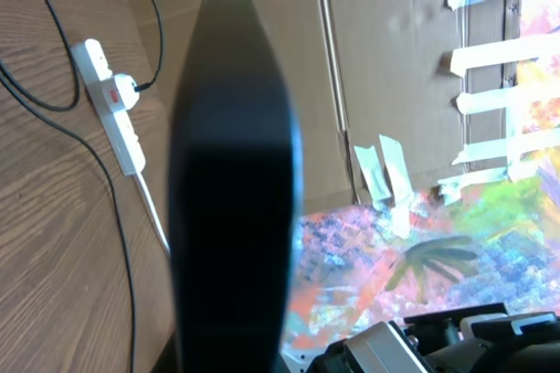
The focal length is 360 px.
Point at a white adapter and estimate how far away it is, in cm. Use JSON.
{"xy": [114, 95], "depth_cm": 51.2}
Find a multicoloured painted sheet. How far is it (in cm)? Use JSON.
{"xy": [489, 249], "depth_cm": 109.8}
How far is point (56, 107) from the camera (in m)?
0.431
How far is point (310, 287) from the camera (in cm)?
116.6
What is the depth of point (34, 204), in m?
0.352
